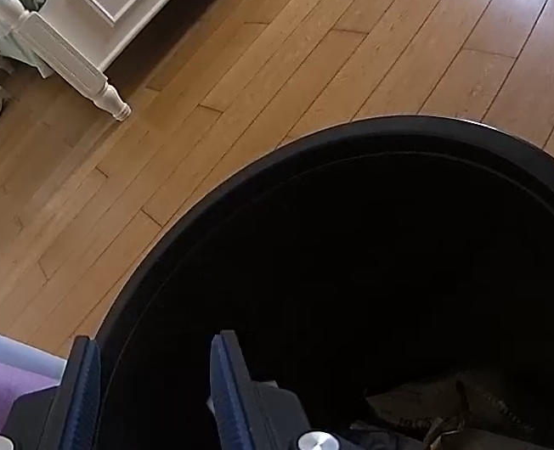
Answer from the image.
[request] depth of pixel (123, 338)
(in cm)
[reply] 28
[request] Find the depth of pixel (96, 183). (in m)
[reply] 1.38
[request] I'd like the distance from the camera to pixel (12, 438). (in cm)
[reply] 7
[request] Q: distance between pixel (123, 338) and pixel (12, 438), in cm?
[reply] 21
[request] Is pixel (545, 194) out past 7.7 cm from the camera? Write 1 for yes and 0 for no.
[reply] 1
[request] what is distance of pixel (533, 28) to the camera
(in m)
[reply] 0.82
